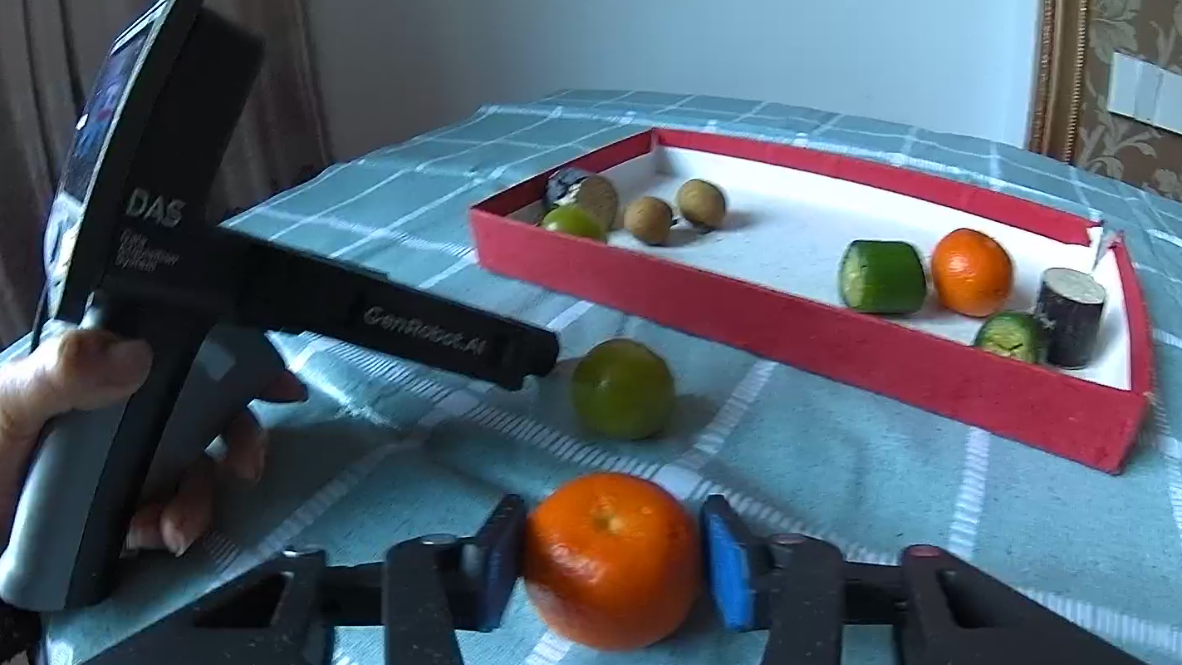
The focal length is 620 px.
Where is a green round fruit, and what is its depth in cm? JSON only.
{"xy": [621, 387], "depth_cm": 19.3}
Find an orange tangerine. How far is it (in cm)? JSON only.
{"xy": [612, 560], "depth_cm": 13.0}
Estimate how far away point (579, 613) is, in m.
0.13
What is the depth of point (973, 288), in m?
0.24
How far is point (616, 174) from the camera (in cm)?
40.0
